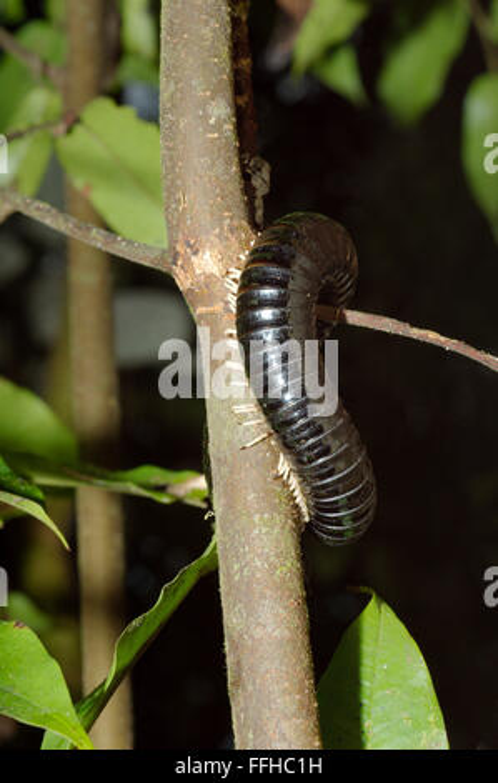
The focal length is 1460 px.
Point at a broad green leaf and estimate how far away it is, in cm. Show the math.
Pixel: (139, 640)
Endpoints: (54, 748), (214, 540)
Size in pixels = √((214 − 54)² + (748 − 540)²) = 262 px
True size ≈ 7.5 cm
Distance from the camera = focal length × true size / size in pixels = 1460 × 7.5 / 262 = 41.8 cm
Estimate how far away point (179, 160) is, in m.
0.42
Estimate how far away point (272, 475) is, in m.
0.41
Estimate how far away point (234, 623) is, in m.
0.39
